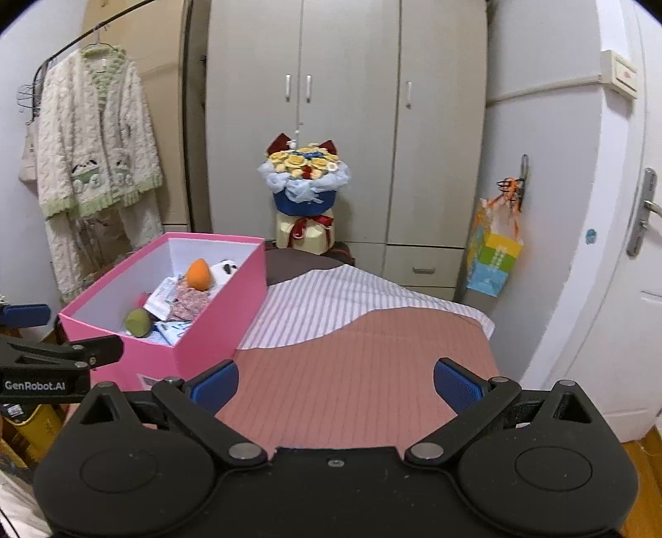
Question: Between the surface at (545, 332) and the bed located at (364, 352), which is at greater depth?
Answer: Looks like the surface at (545, 332).

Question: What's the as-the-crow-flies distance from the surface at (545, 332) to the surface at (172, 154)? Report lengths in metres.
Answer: Straight line: 1.444 metres.

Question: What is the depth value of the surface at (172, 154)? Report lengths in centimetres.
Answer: The surface at (172, 154) sits about 107.5 centimetres away.

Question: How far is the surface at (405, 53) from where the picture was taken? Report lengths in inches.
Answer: Its depth is about 32.3 inches.

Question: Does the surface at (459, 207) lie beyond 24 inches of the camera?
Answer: yes

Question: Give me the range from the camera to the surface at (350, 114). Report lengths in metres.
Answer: It's 0.943 metres away.

